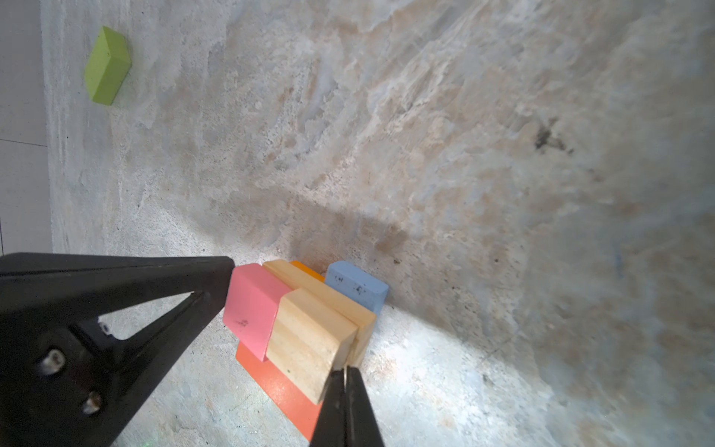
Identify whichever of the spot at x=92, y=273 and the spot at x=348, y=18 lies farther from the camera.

It would be the spot at x=348, y=18.

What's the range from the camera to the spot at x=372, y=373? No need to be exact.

It's 133 millimeters away.

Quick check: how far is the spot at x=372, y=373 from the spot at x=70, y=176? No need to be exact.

They're about 464 millimeters apart.

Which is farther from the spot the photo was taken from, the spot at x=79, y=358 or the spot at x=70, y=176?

Farther: the spot at x=70, y=176

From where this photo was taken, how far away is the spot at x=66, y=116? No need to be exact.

It's about 326 millimeters away.

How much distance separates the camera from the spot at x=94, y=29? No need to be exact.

Maybe 261 millimeters.

